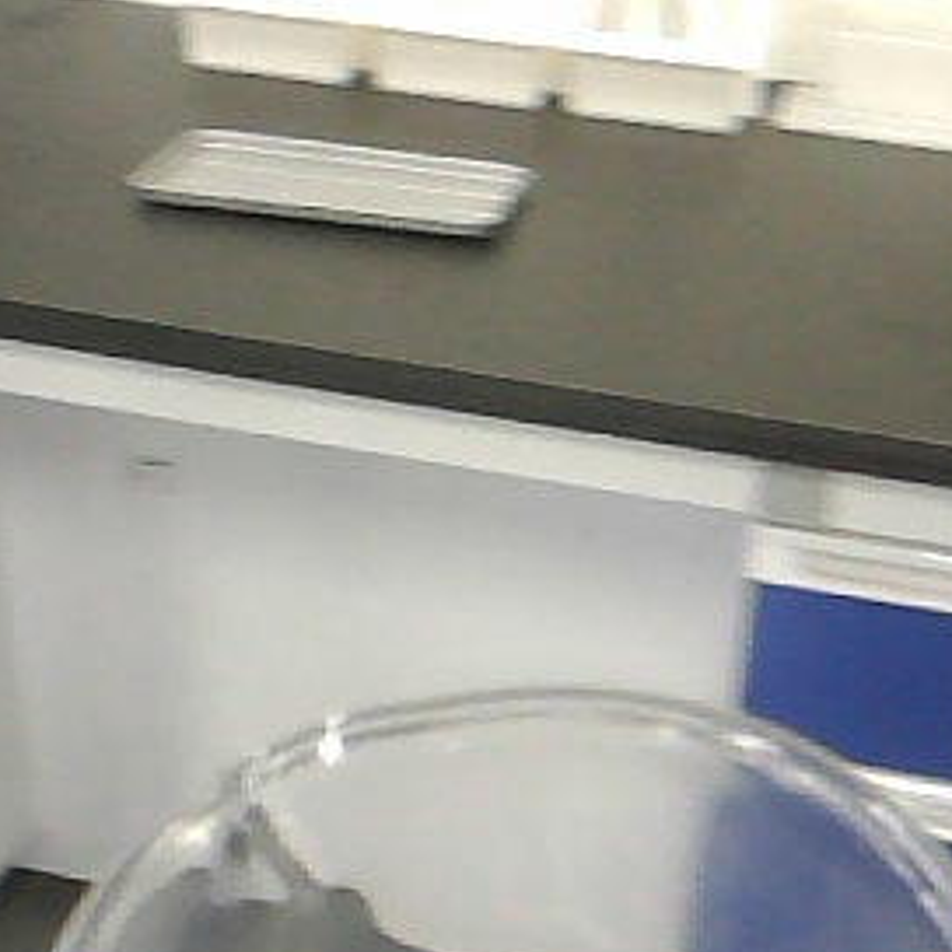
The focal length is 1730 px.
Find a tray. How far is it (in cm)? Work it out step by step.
Location: (330, 180)
Edge pixels: (146, 162), (519, 204)
Apparent span = √((519 − 146)² + (204 − 162)²) = 375 px
Actual span ≈ 25.2 cm
Distance from the camera = focal length × actual span / apparent span = 1730 × 25.2 / 375 = 116.3 cm
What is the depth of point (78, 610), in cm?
149.7
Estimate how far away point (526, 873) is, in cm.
12.2
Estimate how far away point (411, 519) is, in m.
1.372
